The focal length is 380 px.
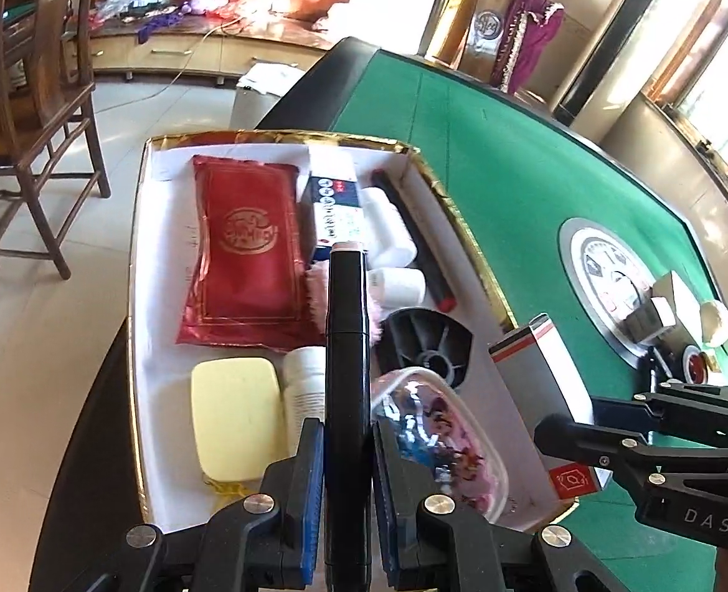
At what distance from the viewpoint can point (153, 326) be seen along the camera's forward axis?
20.1 centimetres

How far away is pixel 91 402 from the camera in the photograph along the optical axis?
17.6cm

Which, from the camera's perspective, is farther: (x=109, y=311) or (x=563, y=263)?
(x=109, y=311)

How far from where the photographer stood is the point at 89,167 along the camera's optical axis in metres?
1.197

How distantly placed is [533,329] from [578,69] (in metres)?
2.117

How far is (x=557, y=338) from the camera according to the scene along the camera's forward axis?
0.569 feet

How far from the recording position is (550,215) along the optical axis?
16.97 inches

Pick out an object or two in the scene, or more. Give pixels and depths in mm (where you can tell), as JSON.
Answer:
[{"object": "black marker", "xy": [345, 372], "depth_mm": 118}, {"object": "tray", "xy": [144, 372]}]

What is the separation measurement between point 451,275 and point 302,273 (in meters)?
0.120

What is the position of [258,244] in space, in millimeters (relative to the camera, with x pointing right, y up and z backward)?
(-64, 32, -227)

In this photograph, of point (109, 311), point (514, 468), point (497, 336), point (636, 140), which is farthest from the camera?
point (636, 140)

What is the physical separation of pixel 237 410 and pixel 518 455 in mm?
176

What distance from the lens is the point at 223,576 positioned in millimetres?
50

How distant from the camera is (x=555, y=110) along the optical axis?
1753mm

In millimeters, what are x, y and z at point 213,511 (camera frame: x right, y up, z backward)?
(-75, -106, -159)

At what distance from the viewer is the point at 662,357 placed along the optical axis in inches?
13.98

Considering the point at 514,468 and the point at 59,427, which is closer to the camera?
the point at 514,468

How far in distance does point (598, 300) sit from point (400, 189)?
0.805ft
